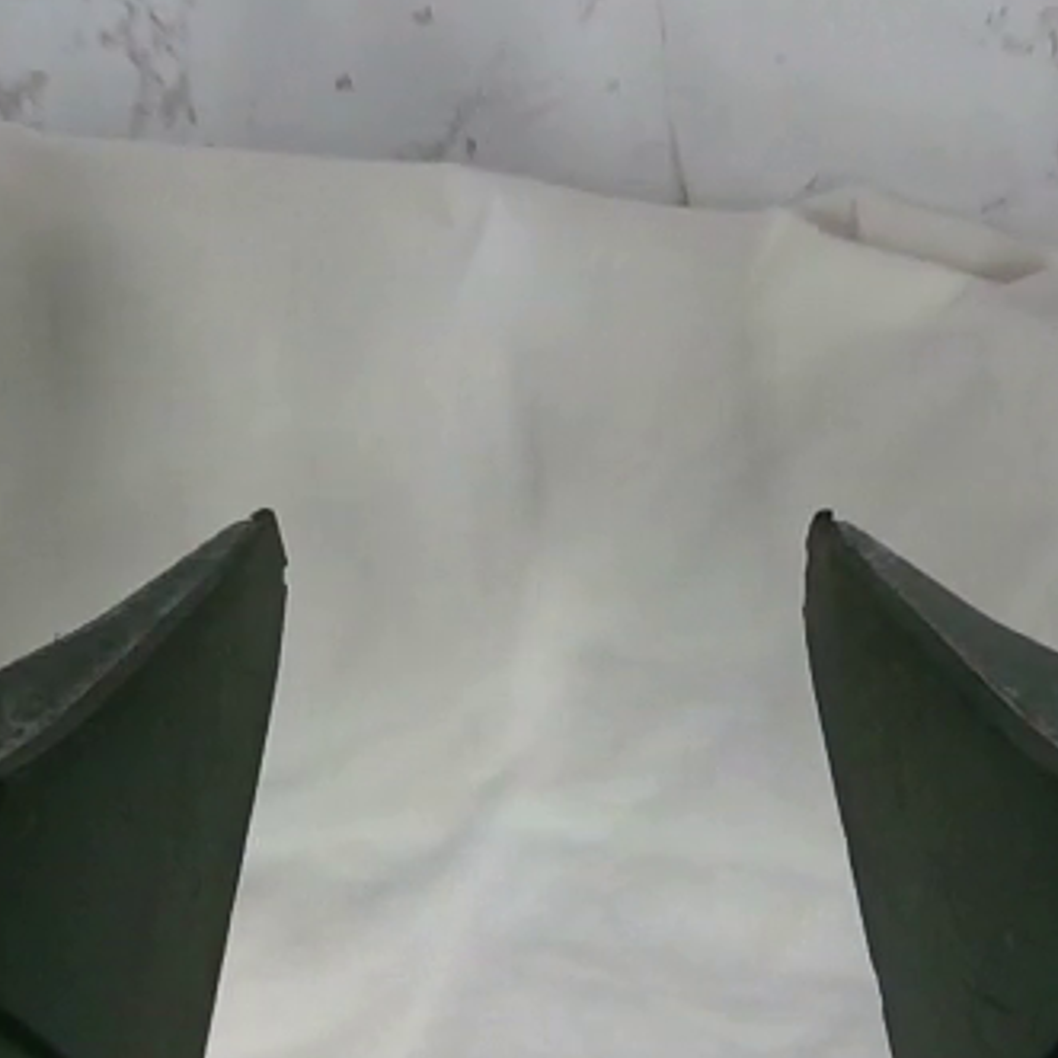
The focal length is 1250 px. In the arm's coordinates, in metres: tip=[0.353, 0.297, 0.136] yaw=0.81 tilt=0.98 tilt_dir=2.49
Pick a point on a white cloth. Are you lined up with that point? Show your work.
White cloth: pixel (544, 426)
Going straight down, the gripper lands at: (632, 539)
Offset right in the image ≈ -0.017 m
Offset up in the image ≈ 0.022 m
Image right, in the arm's axes = (cos(yaw), sin(yaw)) = (cos(0.81), sin(0.81)) = (0.689, 0.724)
Image up, in the arm's axes = (-sin(yaw), cos(yaw)) = (-0.724, 0.689)
Move = offset right × image right + offset up × image up = -0.017 × (0.689, 0.724) + 0.022 × (-0.724, 0.689) = (-0.028, 0.003) m
Target = tip + move = (0.353, 0.297) + (-0.028, 0.003) = (0.325, 0.300) m
Distance to move = √((-0.028)² + 0.003²) = 0.028 m
Lined up (within 0.02 m)? 0.028 ≥ 0.02, so no
